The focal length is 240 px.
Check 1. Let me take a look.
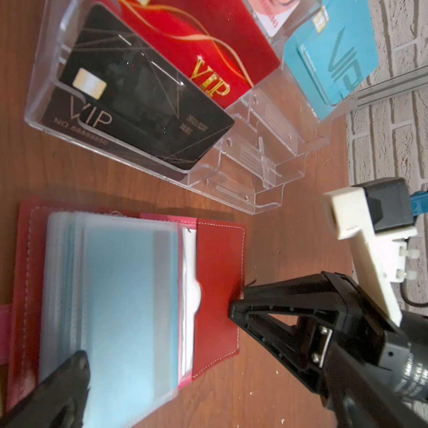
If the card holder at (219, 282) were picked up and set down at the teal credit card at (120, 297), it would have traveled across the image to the left.
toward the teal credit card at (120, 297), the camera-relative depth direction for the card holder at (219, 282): closer
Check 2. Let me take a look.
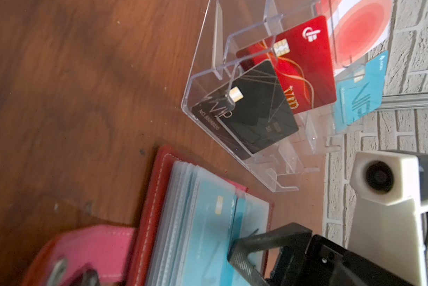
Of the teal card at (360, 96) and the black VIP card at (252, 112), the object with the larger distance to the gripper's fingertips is the teal card.
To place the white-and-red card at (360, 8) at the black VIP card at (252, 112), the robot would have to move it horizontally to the left in the image.
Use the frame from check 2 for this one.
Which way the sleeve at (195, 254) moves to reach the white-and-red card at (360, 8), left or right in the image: right.
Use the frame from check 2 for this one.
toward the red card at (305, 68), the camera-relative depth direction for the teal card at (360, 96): closer
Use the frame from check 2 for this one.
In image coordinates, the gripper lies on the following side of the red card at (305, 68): left.
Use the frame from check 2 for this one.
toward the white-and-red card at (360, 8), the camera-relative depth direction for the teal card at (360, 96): closer
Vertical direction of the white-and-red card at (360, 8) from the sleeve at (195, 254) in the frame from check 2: up
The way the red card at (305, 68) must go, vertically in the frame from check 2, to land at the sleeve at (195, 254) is down.
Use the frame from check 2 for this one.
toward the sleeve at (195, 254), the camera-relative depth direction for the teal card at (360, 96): closer
